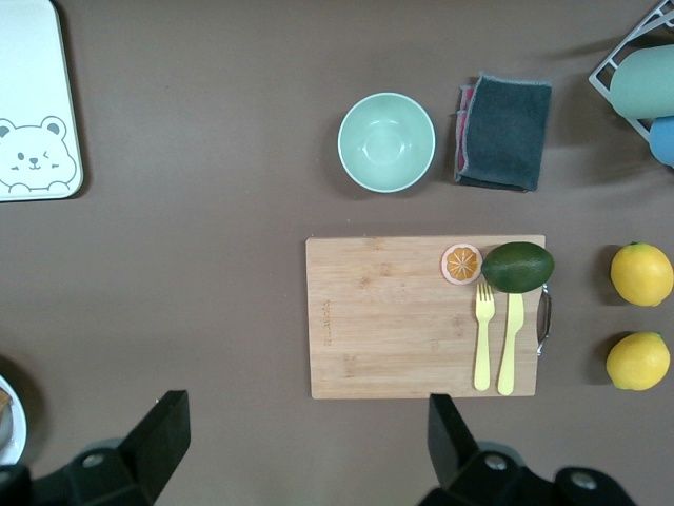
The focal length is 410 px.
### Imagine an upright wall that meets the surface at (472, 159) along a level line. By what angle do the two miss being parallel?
~57°

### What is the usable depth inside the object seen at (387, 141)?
~1.7 inches

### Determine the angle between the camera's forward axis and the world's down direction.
~9°

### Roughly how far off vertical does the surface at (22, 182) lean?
~89°

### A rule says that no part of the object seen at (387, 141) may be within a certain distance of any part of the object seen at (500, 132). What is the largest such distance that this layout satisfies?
~1.4 inches

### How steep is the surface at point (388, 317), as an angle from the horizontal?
~0°

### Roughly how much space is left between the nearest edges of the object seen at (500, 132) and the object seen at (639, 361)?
~9.6 inches

